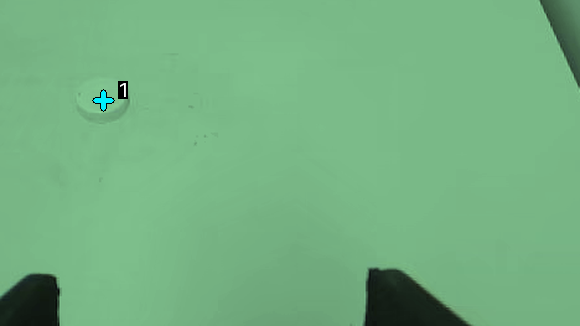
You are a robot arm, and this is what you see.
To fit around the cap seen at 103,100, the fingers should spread 42 mm.
